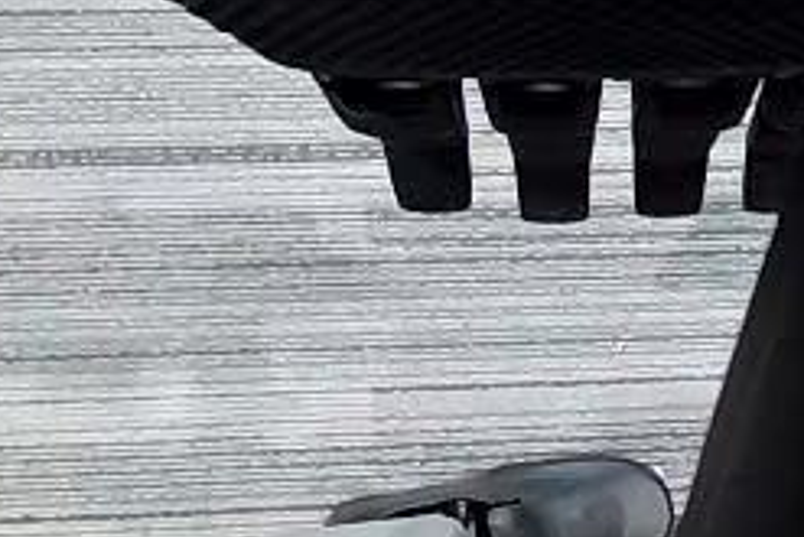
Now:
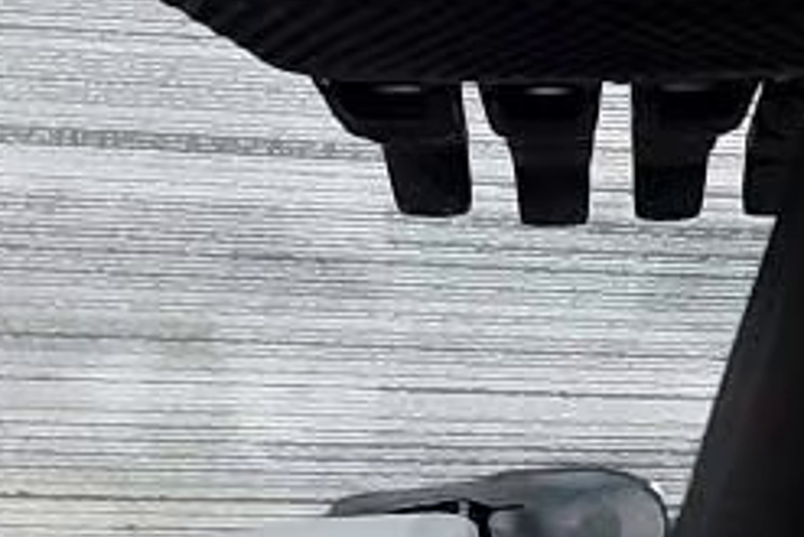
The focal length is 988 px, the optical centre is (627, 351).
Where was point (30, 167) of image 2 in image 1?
[11, 191]
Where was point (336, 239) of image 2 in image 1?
[321, 241]
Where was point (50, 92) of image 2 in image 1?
[21, 115]
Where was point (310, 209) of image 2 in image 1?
[290, 214]
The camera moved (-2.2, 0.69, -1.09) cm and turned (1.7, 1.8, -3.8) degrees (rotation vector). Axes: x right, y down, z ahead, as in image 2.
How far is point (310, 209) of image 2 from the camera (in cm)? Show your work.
In image 1: (290, 214)
Lens distortion: small
With the camera's turn undone = (290, 214) rotated by (-1.7, -1.8, 3.8) degrees = (265, 219)
Parallax in x = 265 − 310 = -45 px
Pixels from centre = 265 − 627 = -362 px
Depth = (focal length × move right − pixels from centre × move ahead) / parallax = (988 × (-2.2) − (-362) × (-1.09)) / (-45) = (-2173.6 − 394.58) / (-45) = -2568.18 / (-45) = 57.1 cm
